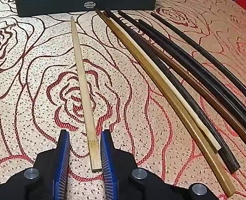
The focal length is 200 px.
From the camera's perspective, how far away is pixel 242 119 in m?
0.158

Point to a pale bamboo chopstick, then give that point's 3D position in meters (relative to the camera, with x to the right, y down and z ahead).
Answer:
(85, 90), at (-0.031, -0.007, 0.159)

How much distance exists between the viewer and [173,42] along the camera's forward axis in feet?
0.725

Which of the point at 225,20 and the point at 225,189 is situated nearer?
the point at 225,189

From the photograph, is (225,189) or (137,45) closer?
(225,189)

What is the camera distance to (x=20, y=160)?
11.2 cm

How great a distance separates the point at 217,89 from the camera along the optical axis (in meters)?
0.179

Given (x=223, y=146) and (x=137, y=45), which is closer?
(x=223, y=146)

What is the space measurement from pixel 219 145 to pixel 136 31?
16.2 centimetres

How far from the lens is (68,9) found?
9.73 inches

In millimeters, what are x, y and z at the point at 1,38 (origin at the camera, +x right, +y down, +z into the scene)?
(-141, -73, 195)

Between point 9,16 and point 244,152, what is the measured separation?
0.325m

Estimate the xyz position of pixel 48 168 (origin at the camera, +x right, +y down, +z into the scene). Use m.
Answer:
(-0.031, 0.030, 0.077)

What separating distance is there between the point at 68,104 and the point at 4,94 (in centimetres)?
5.7

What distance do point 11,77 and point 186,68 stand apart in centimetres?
17.2

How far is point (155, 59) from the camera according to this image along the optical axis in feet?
0.637

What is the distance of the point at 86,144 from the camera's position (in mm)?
130

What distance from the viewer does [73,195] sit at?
0.105m
